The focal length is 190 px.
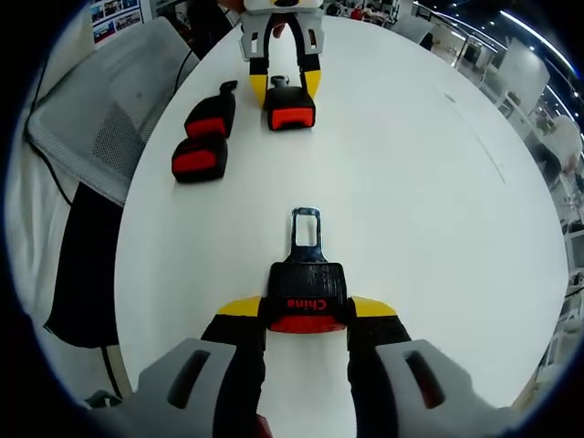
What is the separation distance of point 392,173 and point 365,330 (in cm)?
17.5

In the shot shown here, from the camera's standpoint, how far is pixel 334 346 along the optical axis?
11.9 cm

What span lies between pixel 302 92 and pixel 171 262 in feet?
0.747

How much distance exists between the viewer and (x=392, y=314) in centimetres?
8.2

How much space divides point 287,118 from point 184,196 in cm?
13.3

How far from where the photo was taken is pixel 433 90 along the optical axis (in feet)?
1.018

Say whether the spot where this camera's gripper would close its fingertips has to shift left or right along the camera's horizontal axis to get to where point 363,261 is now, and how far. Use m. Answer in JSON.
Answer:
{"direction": "right", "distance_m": 0.050}

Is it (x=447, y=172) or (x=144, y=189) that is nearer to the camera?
(x=144, y=189)

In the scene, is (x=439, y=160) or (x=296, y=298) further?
(x=439, y=160)

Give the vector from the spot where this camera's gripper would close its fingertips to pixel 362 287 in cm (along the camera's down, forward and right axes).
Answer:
(-0.7, 1.4, 4.8)

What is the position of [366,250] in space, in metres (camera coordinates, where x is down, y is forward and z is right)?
(0.026, 0.154, 0.058)

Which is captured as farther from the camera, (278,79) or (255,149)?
(278,79)

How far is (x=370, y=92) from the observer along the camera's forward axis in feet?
0.842

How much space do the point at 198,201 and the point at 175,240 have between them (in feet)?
0.140

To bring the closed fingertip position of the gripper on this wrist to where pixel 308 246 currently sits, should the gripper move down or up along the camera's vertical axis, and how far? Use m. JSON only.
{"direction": "up", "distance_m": 0.041}

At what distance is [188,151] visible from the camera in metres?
0.147

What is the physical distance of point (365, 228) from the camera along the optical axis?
0.162 metres

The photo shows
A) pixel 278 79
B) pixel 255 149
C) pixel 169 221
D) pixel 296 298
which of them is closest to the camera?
pixel 296 298

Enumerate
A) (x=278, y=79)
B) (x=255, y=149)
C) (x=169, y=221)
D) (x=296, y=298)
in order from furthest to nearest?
1. (x=278, y=79)
2. (x=255, y=149)
3. (x=169, y=221)
4. (x=296, y=298)

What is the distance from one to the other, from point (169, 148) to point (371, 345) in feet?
0.895

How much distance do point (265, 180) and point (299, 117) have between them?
3.15 inches

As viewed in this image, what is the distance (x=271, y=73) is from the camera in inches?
10.74

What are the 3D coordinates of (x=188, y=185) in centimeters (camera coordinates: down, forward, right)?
(-3.3, 17.1, -11.0)

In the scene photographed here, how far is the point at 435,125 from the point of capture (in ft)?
0.798

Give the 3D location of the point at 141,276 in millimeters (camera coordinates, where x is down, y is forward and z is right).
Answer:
(52, 128, -141)

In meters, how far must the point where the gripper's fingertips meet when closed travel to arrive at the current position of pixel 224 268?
0.067

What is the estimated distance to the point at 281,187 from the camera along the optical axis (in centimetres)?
17.5
